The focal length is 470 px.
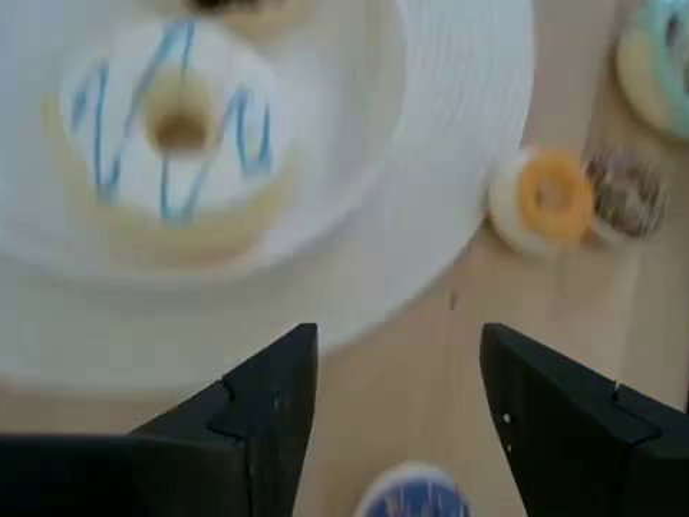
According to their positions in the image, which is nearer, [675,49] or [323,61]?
[323,61]

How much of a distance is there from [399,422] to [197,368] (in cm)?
8.8

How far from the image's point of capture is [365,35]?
20.4 centimetres

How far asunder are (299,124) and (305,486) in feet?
0.487

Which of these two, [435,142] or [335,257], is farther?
[435,142]

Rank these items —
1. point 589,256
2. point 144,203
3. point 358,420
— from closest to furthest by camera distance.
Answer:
point 144,203 < point 358,420 < point 589,256

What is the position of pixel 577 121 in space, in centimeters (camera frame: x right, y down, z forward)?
(12.4, -7.3, 24.7)

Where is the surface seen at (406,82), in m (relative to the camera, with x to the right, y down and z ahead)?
(0.029, -0.082, 0.219)

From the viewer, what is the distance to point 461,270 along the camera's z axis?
8.53 inches

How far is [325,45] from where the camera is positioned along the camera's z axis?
0.205m

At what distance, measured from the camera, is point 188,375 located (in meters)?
0.177

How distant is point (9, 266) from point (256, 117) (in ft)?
0.313

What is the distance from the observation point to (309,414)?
0.319 ft

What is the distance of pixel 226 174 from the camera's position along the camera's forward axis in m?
0.158

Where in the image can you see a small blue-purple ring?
[411, 497]

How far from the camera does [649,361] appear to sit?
0.240 m

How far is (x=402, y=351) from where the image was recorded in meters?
0.203

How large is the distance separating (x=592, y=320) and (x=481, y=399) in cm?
17.2
